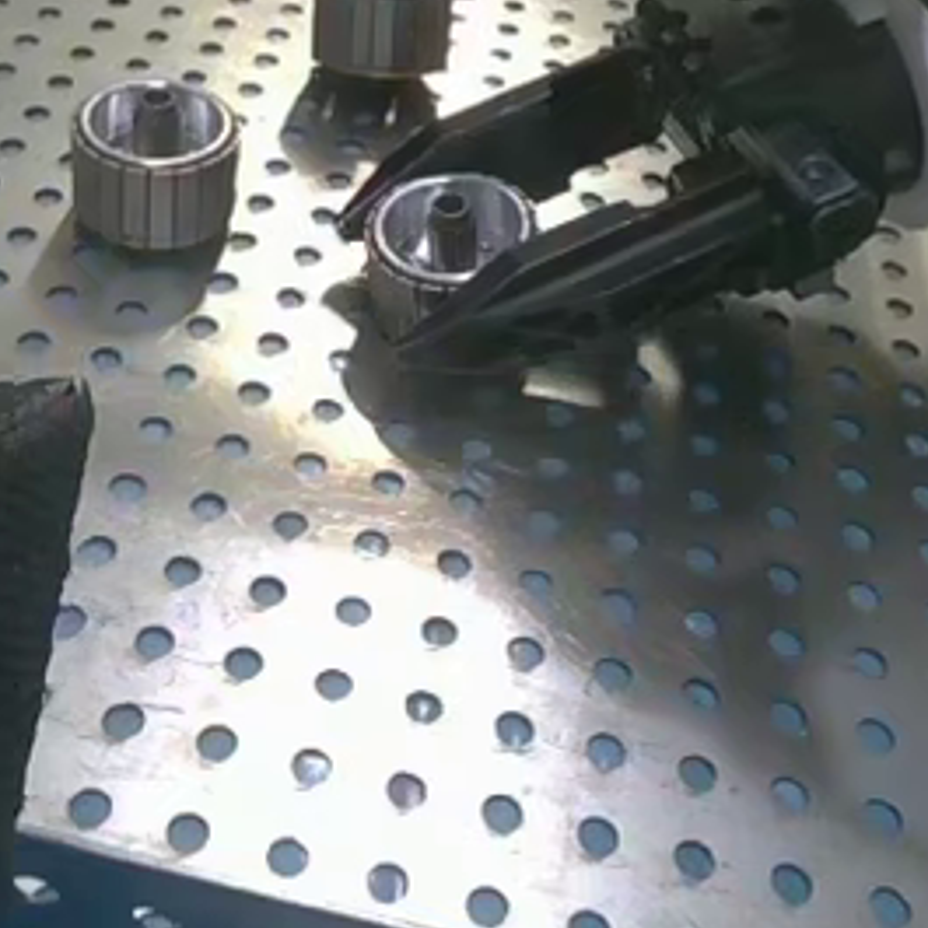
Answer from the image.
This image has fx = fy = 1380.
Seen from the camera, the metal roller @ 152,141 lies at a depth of 0.29 metres.
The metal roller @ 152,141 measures 0.03 metres across.
